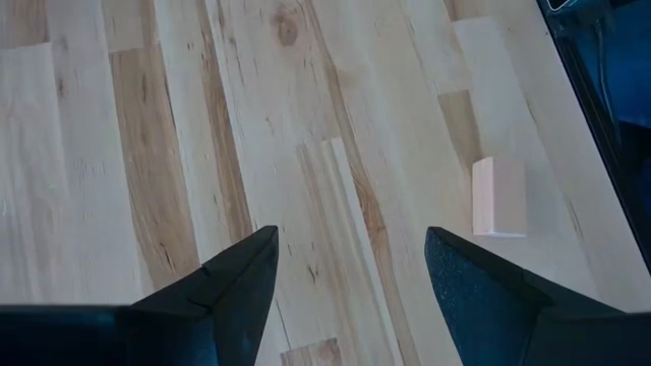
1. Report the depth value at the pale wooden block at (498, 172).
The camera is 0.249 metres from the pale wooden block at (498, 172).
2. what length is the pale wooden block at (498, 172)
That's around 0.059 metres.
